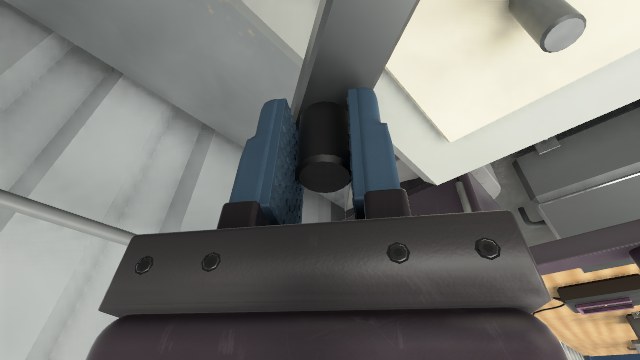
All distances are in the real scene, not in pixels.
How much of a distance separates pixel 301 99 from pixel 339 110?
18mm

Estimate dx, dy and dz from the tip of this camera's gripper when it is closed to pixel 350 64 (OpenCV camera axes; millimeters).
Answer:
(10, -22, -15)

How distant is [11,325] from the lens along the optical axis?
20.6 cm

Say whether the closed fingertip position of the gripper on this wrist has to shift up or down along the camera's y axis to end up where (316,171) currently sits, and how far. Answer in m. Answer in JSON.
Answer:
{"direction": "down", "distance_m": 0.020}

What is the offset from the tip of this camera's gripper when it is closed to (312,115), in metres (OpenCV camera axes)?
(-0.005, -0.004, -0.007)

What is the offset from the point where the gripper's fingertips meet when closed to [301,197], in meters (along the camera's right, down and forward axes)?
(-0.010, 0.031, -0.002)

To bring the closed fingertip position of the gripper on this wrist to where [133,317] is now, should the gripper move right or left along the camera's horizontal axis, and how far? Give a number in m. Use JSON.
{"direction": "left", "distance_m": 0.044}

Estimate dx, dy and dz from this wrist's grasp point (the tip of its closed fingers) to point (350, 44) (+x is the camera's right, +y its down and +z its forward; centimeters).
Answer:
(0.9, -2.7, -2.2)

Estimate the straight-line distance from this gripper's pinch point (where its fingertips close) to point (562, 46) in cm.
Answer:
12.0

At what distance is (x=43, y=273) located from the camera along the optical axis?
229 millimetres

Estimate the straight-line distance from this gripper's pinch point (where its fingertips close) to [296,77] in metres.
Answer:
0.238

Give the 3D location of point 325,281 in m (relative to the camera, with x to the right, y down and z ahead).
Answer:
(0.001, 0.021, 0.061)

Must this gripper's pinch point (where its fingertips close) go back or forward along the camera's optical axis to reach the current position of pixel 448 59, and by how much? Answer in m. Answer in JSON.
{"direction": "forward", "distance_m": 0.058}

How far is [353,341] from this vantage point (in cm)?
5.3

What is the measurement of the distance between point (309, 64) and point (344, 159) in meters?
0.041

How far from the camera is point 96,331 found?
0.825 ft

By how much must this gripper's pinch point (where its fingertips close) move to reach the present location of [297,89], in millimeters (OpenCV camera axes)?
(-13, -21, 12)

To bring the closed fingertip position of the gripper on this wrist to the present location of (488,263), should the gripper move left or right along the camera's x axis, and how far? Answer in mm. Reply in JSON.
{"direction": "right", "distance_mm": 31}

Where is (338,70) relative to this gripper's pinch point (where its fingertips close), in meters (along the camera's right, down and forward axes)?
(0.005, -0.021, -0.013)

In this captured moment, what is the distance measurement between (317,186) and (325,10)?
64 millimetres
